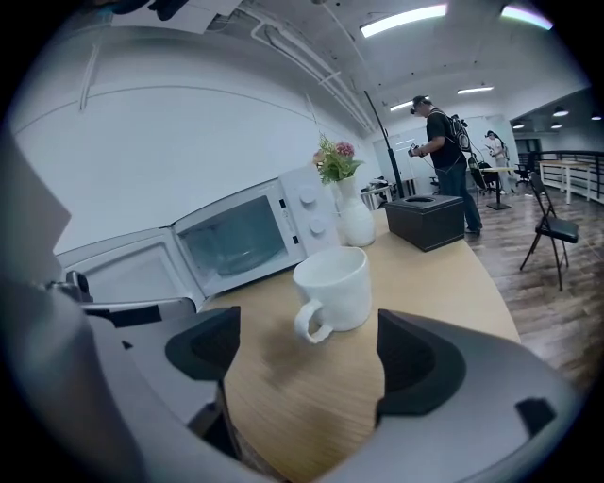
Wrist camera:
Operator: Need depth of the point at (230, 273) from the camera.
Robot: Approximately 408mm.
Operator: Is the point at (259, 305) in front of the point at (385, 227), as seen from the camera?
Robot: Yep.
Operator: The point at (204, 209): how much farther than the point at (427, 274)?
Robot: Approximately 122mm.
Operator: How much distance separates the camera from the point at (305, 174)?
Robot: Approximately 330mm.
